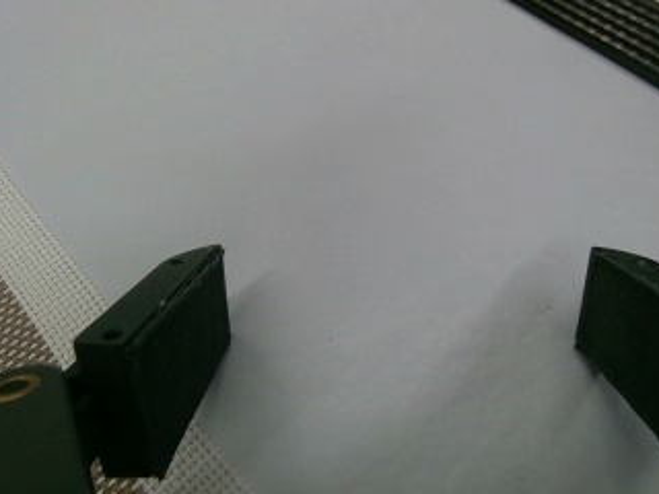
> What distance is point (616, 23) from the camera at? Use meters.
In this image, the depth of point (616, 23) is roughly 0.140 m.
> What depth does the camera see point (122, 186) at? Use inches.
Seen from the camera, point (122, 186) lies at a depth of 5.0 in.
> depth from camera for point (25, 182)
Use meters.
The estimated depth of point (25, 182) from the camera is 0.129 m.
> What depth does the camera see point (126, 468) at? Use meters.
The distance from the camera to point (126, 468) is 0.066 m.
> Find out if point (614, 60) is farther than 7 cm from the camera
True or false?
True
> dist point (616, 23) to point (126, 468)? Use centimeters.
The straight-line distance between point (616, 23) and point (126, 468) is 17.9 cm.
